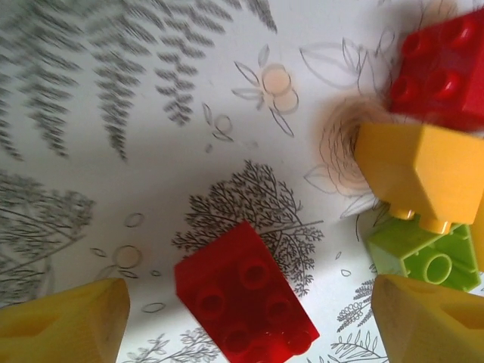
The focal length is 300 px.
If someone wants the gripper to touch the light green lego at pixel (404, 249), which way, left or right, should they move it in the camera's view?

right

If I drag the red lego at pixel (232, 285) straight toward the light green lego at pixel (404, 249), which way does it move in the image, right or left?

right

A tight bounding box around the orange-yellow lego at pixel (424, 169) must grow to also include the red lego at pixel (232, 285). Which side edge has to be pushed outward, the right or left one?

left

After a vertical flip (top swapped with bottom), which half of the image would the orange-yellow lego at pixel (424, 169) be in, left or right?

right

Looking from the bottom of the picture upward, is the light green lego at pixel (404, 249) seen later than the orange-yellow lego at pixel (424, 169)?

no

